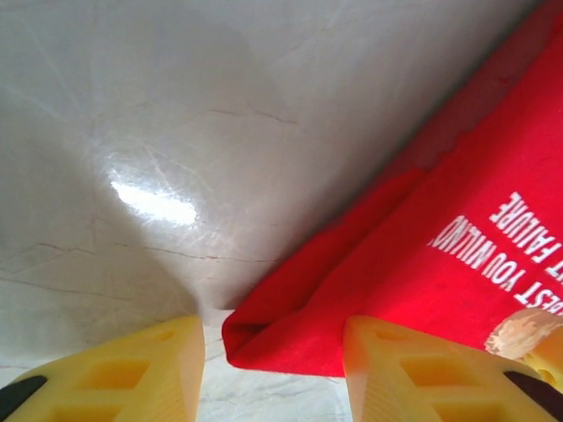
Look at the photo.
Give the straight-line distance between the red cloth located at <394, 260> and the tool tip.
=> 34 mm
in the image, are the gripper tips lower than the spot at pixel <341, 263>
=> yes
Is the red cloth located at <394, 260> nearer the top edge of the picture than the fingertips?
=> yes
